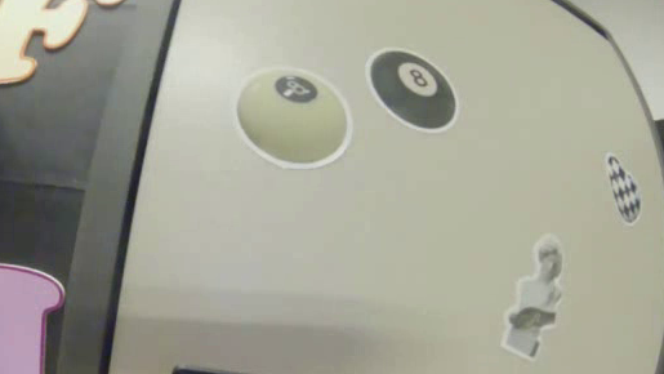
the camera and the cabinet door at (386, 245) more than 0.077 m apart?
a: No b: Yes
b
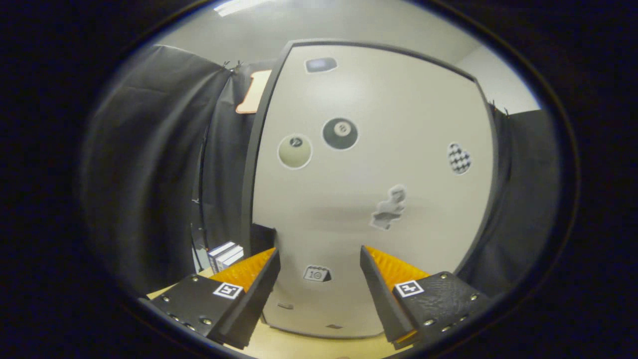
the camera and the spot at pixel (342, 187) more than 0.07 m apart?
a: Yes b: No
a
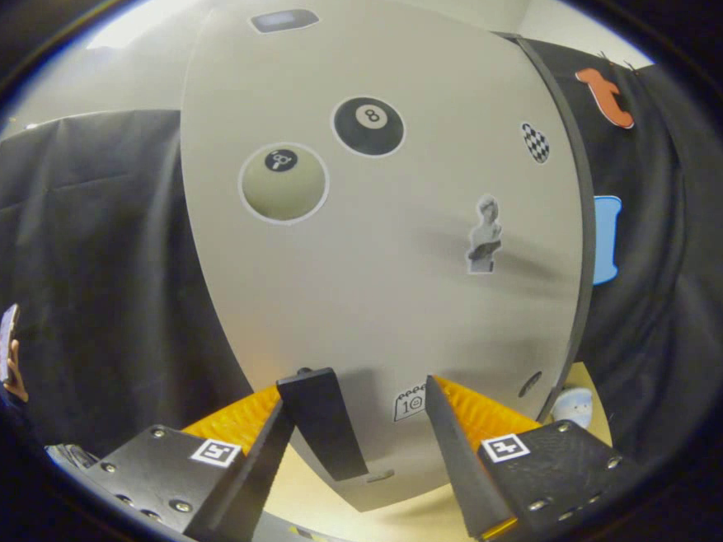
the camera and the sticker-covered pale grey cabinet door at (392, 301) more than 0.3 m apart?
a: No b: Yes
a
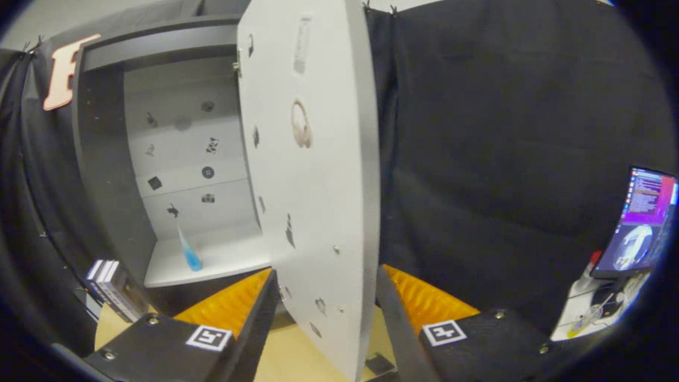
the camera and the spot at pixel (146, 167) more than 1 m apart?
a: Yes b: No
b
